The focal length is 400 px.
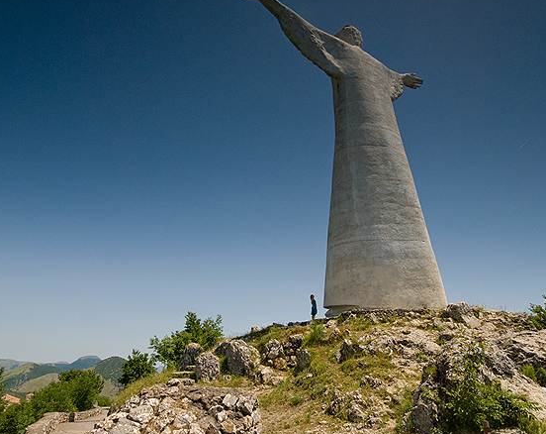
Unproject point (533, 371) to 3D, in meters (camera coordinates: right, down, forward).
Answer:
(5.78, 3.41, 9.18)

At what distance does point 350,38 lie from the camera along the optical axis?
68.4 feet

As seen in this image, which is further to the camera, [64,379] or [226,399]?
[64,379]

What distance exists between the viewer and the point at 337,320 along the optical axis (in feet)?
47.6

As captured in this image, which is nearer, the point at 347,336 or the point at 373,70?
the point at 347,336

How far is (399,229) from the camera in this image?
16419mm

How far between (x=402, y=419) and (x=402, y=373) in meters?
2.29

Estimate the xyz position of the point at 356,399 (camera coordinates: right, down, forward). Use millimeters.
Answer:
(1932, 4236, 9419)

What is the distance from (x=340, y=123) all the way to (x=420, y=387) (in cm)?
1307

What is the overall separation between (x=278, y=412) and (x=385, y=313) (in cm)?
562

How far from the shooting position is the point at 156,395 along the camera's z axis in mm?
5457

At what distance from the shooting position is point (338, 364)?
11622mm

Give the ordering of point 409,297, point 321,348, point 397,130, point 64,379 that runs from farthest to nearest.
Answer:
point 64,379 > point 397,130 > point 409,297 > point 321,348

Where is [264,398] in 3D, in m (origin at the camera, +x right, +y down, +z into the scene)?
(-0.24, 4.93, 10.89)

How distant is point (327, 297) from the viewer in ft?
54.2

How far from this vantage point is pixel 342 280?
16019mm

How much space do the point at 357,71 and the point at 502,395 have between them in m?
16.0

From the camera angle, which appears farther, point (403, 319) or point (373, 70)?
point (373, 70)

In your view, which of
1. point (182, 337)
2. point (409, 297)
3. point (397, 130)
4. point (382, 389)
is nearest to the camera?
point (382, 389)

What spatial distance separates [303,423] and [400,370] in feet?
9.95

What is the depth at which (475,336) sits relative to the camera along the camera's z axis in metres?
11.9

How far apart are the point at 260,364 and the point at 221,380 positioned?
1378mm

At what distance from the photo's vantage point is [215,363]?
13.0 meters
